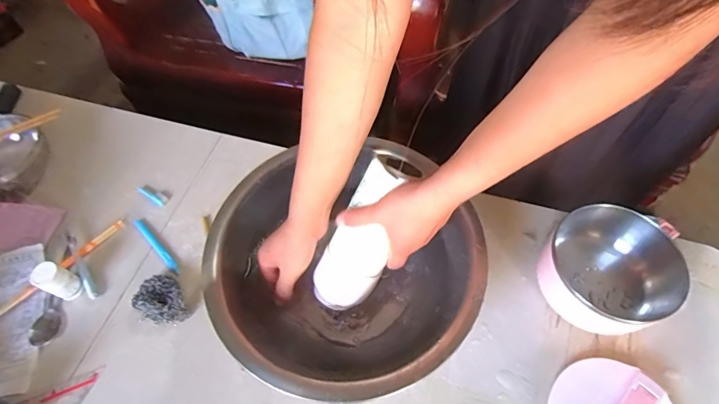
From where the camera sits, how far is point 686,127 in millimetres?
625

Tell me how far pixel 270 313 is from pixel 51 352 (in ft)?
0.990

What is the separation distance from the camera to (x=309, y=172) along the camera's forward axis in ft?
1.382

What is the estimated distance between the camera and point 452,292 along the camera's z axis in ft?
1.585

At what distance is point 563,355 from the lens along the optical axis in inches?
19.53

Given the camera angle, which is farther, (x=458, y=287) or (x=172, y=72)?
(x=172, y=72)

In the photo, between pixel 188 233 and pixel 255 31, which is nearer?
pixel 188 233

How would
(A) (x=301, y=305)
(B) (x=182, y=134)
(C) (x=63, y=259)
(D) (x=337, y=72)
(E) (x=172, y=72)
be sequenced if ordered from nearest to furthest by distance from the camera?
(D) (x=337, y=72) < (A) (x=301, y=305) < (C) (x=63, y=259) < (B) (x=182, y=134) < (E) (x=172, y=72)

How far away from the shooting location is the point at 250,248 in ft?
1.733

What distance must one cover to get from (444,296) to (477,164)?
8.30 inches

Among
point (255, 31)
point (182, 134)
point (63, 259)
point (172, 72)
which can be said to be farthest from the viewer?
point (172, 72)

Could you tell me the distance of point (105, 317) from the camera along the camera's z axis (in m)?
0.540

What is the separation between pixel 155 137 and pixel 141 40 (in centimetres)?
44.3

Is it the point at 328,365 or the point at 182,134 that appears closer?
the point at 328,365

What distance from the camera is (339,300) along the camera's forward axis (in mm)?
488

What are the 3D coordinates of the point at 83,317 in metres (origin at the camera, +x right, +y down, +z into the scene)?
(-0.374, 0.156, 0.540)

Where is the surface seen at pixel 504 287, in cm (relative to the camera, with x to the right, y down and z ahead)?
(20.0, 11.8, 54.9)

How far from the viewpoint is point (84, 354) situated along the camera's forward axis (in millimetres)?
515

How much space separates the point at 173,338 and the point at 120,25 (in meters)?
0.805

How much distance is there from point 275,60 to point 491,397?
846mm

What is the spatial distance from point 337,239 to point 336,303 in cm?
8.0

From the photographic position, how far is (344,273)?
1.582 feet

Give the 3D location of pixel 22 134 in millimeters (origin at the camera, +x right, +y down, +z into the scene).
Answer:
(-557, -112, 658)
